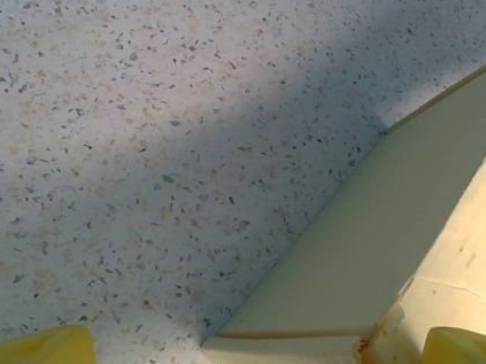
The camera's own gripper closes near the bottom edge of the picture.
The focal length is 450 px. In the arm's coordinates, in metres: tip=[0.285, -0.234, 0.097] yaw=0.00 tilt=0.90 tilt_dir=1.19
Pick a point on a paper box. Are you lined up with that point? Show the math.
Paper box: at (469, 224)
Going straight down, the gripper lands at: (159, 348)
Gap right in the picture: about 0.050 m
Gap up in the picture: about 0.029 m
Picture right, in the arm's axes = (cos(yaw), sin(yaw)) = (cos(0.00), sin(0.00)) = (1.000, 0.000)
Picture up, in the arm's axes = (-sin(yaw), cos(yaw)) = (0.000, 1.000)
Move = gap right * picture right + gap up * picture up = 0.050 * (1.000, 0.000) + 0.029 * (0.000, 1.000) = (0.050, 0.029) m
Target = tip + move = (0.285, -0.234) + (0.050, 0.029) = (0.335, -0.205) m
Length of the move = sqrt(0.050^2 + 0.029^2) = 0.058 m
Lined up (within 0.02 m)? 0.058 >= 0.02, so no
